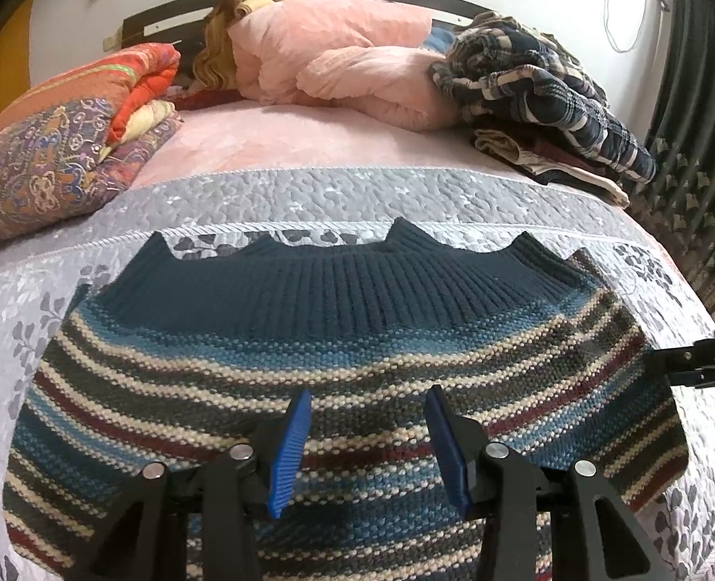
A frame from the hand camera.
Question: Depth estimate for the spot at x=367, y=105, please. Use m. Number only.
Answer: 0.614

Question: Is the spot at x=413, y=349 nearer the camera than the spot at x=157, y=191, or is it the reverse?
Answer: spot at x=413, y=349

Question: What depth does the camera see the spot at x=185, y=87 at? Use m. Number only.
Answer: 0.843

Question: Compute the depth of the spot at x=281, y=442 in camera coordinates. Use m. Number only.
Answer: 0.082

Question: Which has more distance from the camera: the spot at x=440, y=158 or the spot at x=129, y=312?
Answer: spot at x=440, y=158

